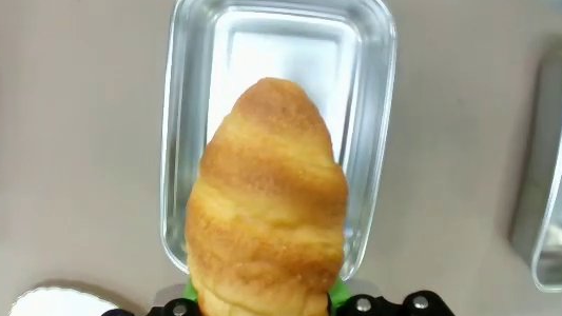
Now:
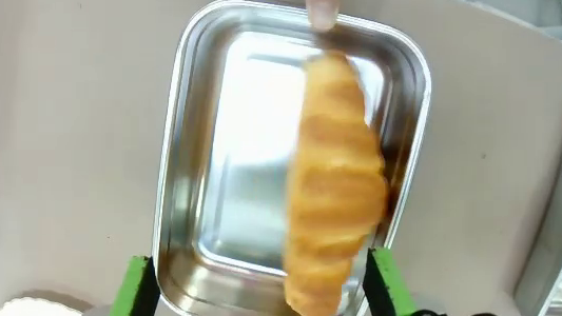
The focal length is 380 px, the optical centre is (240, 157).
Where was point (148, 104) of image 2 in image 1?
[146, 83]
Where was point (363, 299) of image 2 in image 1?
[361, 239]
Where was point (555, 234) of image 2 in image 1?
[540, 169]
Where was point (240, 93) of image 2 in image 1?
[229, 63]
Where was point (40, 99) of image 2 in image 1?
[45, 90]
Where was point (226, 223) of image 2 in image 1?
hidden
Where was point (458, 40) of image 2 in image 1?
out of view
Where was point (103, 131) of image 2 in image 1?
[106, 112]
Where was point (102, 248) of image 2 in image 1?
[111, 226]
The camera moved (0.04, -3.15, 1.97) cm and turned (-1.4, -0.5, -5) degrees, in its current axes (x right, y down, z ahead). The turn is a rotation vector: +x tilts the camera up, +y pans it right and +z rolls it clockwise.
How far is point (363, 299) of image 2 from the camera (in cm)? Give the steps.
Same point in image 1: (361, 239)
Lens distortion: too large to triangulate
Estimated depth ≈ 20.3 cm
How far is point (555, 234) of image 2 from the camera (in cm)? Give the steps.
Same point in image 1: (540, 169)
Lens distortion: too large to triangulate
Estimated depth ≈ 19.9 cm
